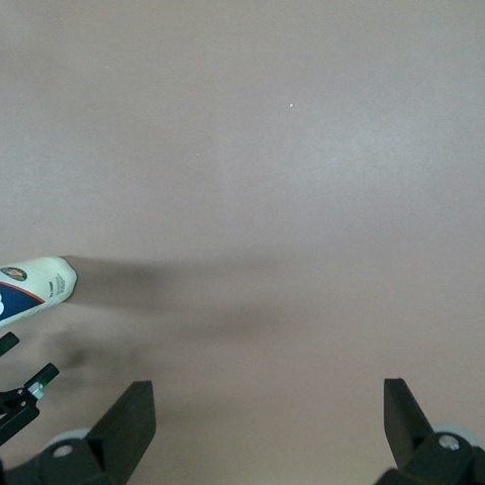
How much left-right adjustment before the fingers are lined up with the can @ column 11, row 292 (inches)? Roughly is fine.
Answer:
left: 13
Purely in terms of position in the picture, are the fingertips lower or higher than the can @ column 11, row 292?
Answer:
lower
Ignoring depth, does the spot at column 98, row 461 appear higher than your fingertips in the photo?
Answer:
no
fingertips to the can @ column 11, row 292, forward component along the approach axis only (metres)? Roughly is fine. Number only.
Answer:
0.29
